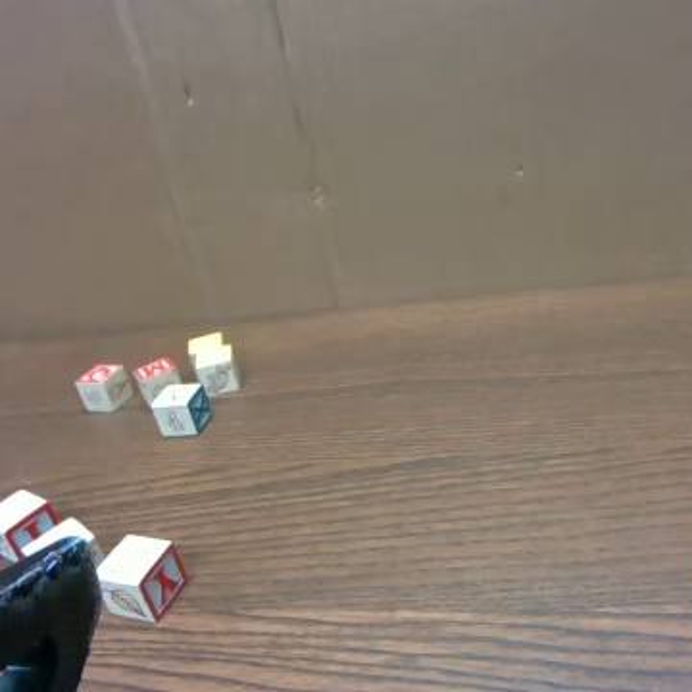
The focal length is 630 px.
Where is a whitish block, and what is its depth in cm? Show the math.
Pixel: (141, 573)
Edges: (112, 612), (170, 543)
Size in pixels = sqrt((170 - 112)^2 + (612 - 543)^2) = 90 px
True size ≈ 4.9 cm
Depth = focal length * true size / size in pixels = 630 * 4.9 / 90 = 34.3 cm
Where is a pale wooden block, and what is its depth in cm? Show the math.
Pixel: (179, 406)
Edges: (154, 412), (210, 407)
Size in pixels = sqrt((210 - 154)^2 + (412 - 407)^2) = 56 px
True size ≈ 4.1 cm
Depth = focal length * true size / size in pixels = 630 * 4.1 / 56 = 46.1 cm
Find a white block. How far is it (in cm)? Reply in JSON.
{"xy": [22, 518], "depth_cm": 37.3}
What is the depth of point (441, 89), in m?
0.542
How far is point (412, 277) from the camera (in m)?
0.627
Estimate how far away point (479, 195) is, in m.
0.580
